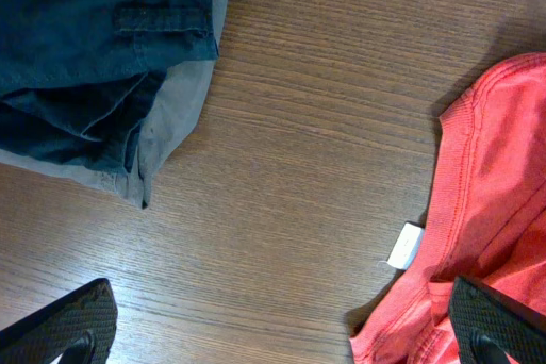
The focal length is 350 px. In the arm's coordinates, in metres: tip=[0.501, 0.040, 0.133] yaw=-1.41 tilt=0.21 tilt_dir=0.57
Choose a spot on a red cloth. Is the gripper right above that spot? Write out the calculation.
Red cloth: at (526, 221)
Where the gripper would land: (302, 170)
Gap right in the image ≈ 0.144 m
Gap up in the image ≈ -0.028 m
Image right, in the arm's axes = (cos(yaw), sin(yaw)) = (cos(-1.41), sin(-1.41)) = (0.160, -0.987)
Image up, in the arm's axes = (-sin(yaw), cos(yaw)) = (0.987, 0.160)
Move = gap right × image right + gap up × image up = 0.144 × (0.160, -0.987) + (-0.028) × (0.987, 0.160) = (-0.005, -0.147) m
Goal = tip + move = (0.501, 0.040) + (-0.005, -0.147) = (0.496, -0.107) m
Distance to move = √((-0.005)² + (-0.147)²) = 0.147 m
Lined up (within 0.02 m)? 0.147 ≥ 0.02, so no
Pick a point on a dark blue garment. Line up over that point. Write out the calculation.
Dark blue garment: at (63, 48)
Where the gripper would land: (302, 170)
Gap right in the image ≈ -0.118 m
Gap up in the image ≈ 0.072 m
Image right, in the arm's axes = (cos(yaw), sin(yaw)) = (cos(-1.41), sin(-1.41)) = (0.160, -0.987)
Image up, in the arm's axes = (-sin(yaw), cos(yaw)) = (0.987, 0.160)
Move = gap right × image right + gap up × image up = -0.118 × (0.160, -0.987) + 0.072 × (0.987, 0.160) = (0.052, 0.128) m
Goal = tip + move = (0.501, 0.040) + (0.052, 0.128) = (0.553, 0.168) m
Distance to move = √(0.052² + 0.128²) = 0.138 m
Lined up before moving (within 0.02 m)? 0.138 ≥ 0.02, so no
